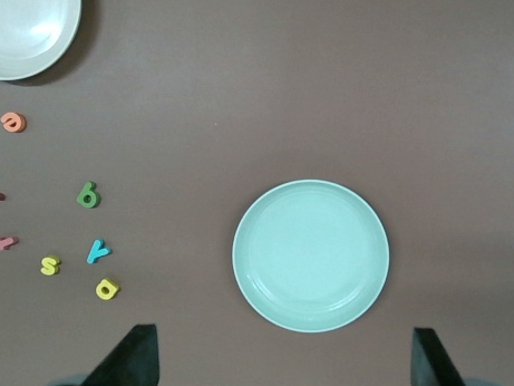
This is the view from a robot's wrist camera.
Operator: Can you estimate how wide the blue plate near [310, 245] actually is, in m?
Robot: 0.196
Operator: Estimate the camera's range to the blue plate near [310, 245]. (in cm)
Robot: 56.2
